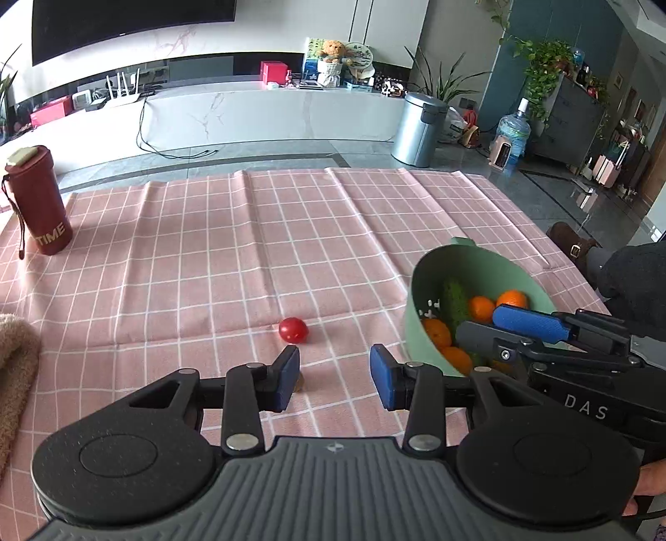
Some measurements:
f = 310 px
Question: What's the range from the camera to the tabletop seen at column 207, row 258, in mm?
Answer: It's about 369 millimeters away.

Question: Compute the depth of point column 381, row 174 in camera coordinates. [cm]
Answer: Somewhere near 59.8 centimeters.

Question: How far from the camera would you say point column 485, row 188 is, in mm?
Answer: 661 millimeters or so.

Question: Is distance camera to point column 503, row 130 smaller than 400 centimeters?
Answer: Yes

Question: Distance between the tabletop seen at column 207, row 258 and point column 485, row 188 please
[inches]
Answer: About 24.7 inches apart.

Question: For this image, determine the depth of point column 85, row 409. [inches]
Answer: It's roughly 8.0 inches from the lens.

